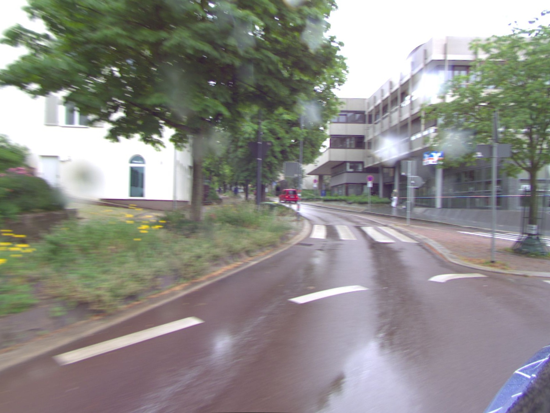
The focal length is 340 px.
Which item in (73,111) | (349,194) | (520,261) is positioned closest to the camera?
(73,111)

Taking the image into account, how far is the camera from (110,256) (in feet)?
17.0

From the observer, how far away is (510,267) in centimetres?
770

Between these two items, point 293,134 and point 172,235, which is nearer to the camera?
point 172,235

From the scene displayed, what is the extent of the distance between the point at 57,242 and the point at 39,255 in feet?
1.38

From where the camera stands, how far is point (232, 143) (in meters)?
24.5

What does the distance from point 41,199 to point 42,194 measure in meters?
0.30

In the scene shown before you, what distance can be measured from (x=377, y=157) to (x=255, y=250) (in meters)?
35.6

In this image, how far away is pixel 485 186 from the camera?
27.3 meters

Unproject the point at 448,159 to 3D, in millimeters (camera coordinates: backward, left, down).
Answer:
(-10534, -5142, -1350)

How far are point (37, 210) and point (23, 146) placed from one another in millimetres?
12981

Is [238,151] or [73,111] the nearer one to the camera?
[73,111]

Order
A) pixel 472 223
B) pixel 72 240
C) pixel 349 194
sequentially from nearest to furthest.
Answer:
pixel 72 240 → pixel 472 223 → pixel 349 194

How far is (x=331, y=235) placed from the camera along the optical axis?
1270 centimetres

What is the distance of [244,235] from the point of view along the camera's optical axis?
849 cm

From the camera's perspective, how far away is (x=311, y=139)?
21.7m

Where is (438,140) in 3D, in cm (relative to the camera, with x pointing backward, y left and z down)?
(-1051, -485, -190)

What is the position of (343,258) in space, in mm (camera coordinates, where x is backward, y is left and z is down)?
(-8228, -1620, 1196)

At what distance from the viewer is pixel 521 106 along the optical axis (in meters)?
9.18

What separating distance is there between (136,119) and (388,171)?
4645 cm

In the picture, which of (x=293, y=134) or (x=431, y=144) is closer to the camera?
(x=431, y=144)

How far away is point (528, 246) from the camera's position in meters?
9.88

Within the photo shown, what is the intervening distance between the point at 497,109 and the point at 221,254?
8.10 m
